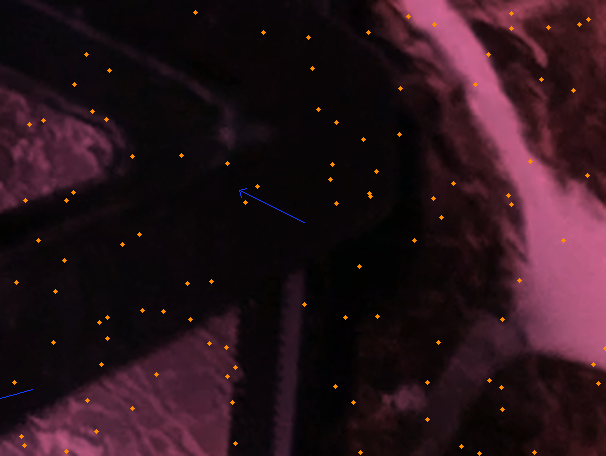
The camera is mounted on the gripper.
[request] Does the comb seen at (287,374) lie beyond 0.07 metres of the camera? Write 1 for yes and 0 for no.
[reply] 1
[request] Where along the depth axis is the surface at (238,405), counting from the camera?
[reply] Roughly 0.098 metres.
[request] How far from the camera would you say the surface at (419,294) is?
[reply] Roughly 0.087 metres.
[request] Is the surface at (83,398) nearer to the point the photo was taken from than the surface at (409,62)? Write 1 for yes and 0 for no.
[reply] 0
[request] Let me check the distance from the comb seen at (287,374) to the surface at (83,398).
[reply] Roughly 0.044 metres.
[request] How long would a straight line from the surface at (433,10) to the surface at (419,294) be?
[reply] Roughly 0.030 metres.
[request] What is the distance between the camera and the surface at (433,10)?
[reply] Roughly 0.080 metres.
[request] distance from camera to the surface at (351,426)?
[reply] Roughly 0.095 metres.
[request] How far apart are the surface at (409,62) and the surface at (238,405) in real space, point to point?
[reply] Roughly 0.046 metres.
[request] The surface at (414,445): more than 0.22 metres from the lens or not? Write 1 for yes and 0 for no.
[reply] 0
